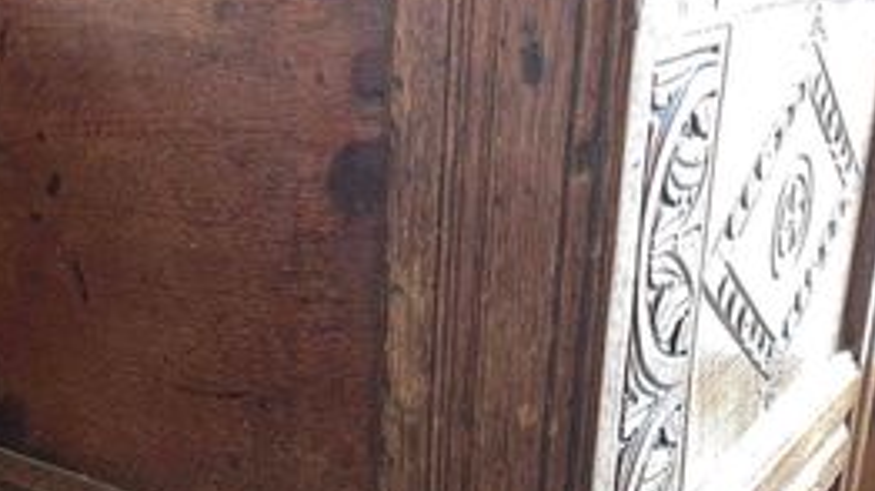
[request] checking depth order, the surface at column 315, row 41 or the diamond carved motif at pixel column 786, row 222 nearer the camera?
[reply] the surface at column 315, row 41
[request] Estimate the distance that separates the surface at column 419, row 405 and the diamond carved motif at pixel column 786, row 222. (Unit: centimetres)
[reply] about 39.8 cm
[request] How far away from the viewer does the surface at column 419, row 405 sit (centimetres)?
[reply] about 99.3 cm
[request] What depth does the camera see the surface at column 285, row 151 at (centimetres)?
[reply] about 101.4 cm
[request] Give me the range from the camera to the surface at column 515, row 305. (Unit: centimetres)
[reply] about 94.1 cm
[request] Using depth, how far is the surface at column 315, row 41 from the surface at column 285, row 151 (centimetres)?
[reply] about 6.9 cm
